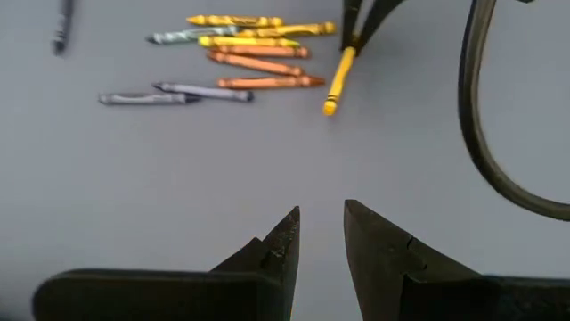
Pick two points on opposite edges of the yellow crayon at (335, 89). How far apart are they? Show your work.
True size ≈ 6.1 cm
Edge pixels: (327, 115), (351, 47)
Apparent size = √((351 - 327)² + (115 - 47)²) = 72 px
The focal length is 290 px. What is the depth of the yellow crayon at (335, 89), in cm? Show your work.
Distance from the camera = focal length × true size / apparent size = 290 × 6.1 / 72 = 24.6 cm
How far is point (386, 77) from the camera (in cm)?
24.2
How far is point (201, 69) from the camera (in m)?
0.26
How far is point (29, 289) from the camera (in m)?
0.21
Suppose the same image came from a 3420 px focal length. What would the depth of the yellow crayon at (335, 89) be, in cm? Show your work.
Distance from the camera = focal length × true size / apparent size = 3420 × 6.1 / 72 = 289.8 cm
